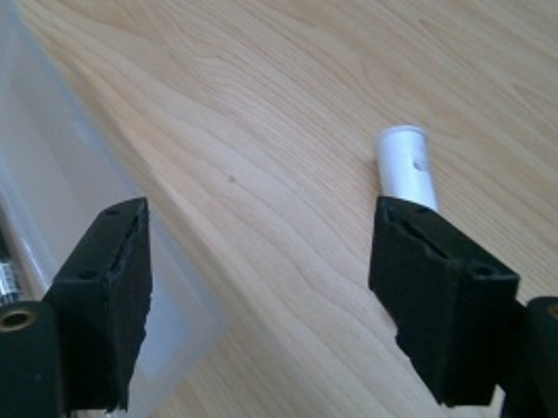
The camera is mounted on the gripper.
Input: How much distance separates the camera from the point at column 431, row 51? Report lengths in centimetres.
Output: approx. 30.6 centimetres
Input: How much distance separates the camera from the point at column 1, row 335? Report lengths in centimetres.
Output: approx. 5.9 centimetres
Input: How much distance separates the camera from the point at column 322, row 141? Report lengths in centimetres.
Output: approx. 25.8 centimetres
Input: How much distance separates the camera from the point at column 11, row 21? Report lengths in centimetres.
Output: approx. 18.9 centimetres
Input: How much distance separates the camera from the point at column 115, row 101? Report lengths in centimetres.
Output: approx. 25.9 centimetres
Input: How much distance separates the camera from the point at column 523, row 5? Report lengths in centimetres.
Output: approx. 33.9 centimetres
